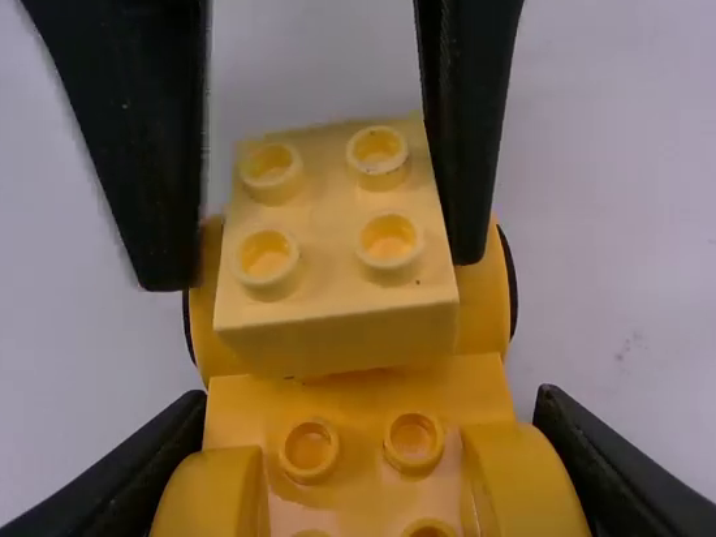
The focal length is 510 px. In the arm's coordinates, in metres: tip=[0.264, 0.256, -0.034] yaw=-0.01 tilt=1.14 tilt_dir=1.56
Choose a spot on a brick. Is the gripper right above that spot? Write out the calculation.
Brick: at (335, 239)
Going straight down, the gripper lands at: (372, 417)
Offset right in the image ~ -0.004 m
Offset up in the image ~ 0.012 m
Image right, in the arm's axes = (cos(yaw), sin(yaw)) = (cos(-0.01), sin(-0.01)) = (1.000, -0.010)
Image up, in the arm's axes = (-sin(yaw), cos(yaw)) = (0.010, 1.000)
Move = offset right * image right + offset up * image up = -0.004 * (1.000, -0.010) + 0.012 * (0.010, 1.000) = (-0.004, 0.012) m
Target = tip + move = (0.264, 0.256) + (-0.004, 0.012) = (0.260, 0.268) m
Distance to move = sqrt((-0.004)**2 + 0.012**2) = 0.013 m
Lined up (within 0.02 m)? 0.013 < 0.02, so yes
